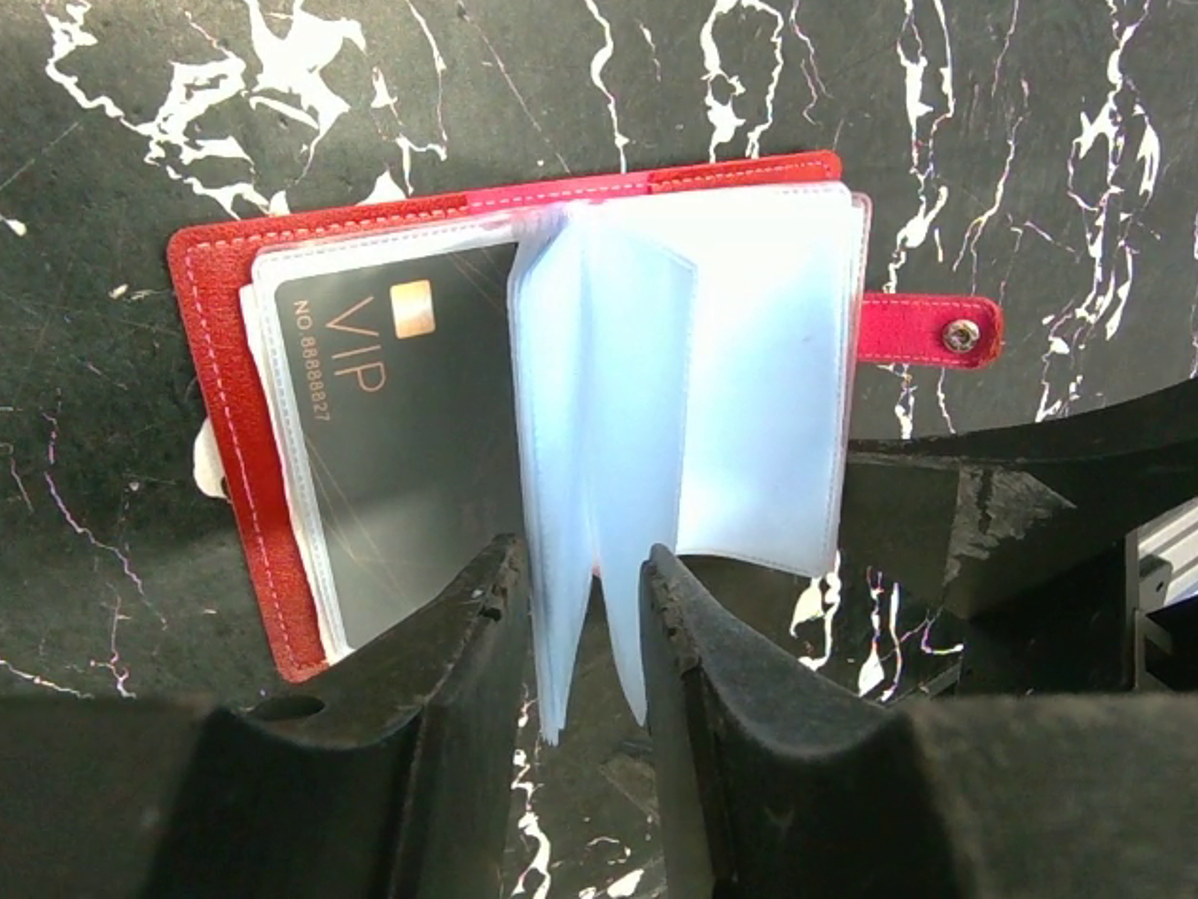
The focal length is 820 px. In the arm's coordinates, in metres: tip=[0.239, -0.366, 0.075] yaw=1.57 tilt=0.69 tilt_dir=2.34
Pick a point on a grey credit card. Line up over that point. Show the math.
Grey credit card: pixel (398, 351)
Spot straight below the gripper: (461, 445)
Offset right in the picture ≈ -0.013 m
Offset up in the picture ≈ 0.025 m
Picture right, in the arm's axes = (cos(yaw), sin(yaw)) = (cos(1.57), sin(1.57)) = (0.001, 1.000)
Picture up, in the arm's axes = (-sin(yaw), cos(yaw)) = (-1.000, 0.001)
Move = offset right * picture right + offset up * picture up = -0.013 * (0.001, 1.000) + 0.025 * (-1.000, 0.001) = (-0.025, -0.013) m
New position = tip + move = (0.239, -0.366) + (-0.025, -0.013) = (0.214, -0.379) m
Length of the move = sqrt((-0.025)^2 + (-0.013)^2) = 0.028 m
Lined up already (within 0.02 m)? 0.028 >= 0.02, so no
